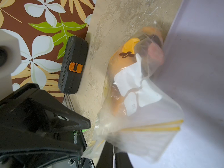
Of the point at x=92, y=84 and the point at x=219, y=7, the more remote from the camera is the point at x=92, y=84.
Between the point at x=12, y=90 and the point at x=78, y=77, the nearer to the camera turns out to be the point at x=12, y=90.
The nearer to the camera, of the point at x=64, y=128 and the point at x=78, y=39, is the point at x=64, y=128.
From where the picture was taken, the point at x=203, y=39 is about 128 mm away.
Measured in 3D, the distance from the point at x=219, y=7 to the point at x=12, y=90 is 281 mm.
